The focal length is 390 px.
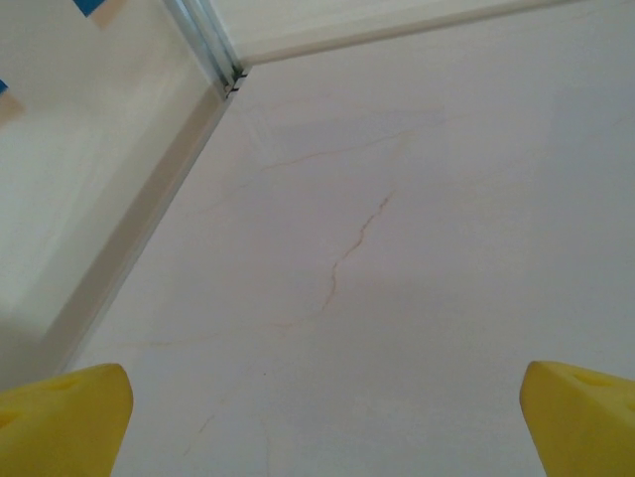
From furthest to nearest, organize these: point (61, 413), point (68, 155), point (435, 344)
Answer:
1. point (68, 155)
2. point (435, 344)
3. point (61, 413)

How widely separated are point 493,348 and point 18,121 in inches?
14.93

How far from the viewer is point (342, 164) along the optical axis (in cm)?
31.2

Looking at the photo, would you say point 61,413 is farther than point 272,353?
No

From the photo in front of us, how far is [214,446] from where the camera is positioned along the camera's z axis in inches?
8.22

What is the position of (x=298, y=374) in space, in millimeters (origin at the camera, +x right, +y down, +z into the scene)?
(-11, 76, 218)

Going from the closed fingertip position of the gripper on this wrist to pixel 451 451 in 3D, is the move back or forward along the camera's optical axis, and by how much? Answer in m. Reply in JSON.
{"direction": "forward", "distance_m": 0.078}

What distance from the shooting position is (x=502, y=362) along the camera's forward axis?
18.6 cm

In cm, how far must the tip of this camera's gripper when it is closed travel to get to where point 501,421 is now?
12.1

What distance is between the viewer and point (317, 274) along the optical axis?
0.837ft

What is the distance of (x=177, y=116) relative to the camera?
1.536ft

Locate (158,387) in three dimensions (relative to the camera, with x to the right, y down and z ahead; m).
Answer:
(-0.101, 0.094, 0.244)

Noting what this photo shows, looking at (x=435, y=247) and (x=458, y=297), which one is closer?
(x=458, y=297)

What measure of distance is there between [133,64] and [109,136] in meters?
0.087

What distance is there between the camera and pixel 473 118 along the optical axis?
29.3 cm

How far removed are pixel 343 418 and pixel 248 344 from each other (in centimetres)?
7.6

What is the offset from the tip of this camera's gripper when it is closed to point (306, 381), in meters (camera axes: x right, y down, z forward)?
(-0.008, 0.044, 0.121)

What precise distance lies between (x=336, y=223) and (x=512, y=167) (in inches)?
4.77

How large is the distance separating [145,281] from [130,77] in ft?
0.767

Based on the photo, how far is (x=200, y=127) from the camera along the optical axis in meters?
0.503

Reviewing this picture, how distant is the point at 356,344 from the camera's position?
217 millimetres

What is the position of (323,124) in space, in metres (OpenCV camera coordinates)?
(0.005, -0.103, 0.354)

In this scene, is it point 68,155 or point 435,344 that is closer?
point 435,344

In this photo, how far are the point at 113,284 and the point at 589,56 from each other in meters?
0.422

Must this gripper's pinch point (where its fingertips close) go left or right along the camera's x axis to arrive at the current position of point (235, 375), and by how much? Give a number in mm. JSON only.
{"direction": "left", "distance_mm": 51}

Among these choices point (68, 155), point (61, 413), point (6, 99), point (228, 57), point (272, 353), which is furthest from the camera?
point (228, 57)

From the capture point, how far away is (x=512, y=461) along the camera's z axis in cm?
16.2
